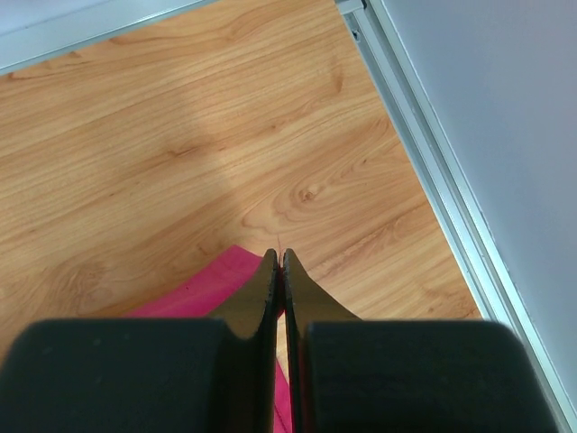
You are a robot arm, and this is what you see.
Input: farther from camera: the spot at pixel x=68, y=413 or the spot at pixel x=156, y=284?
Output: the spot at pixel x=156, y=284
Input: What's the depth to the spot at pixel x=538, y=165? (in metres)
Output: about 0.248 m
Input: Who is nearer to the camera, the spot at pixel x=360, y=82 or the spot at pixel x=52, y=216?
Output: the spot at pixel x=52, y=216
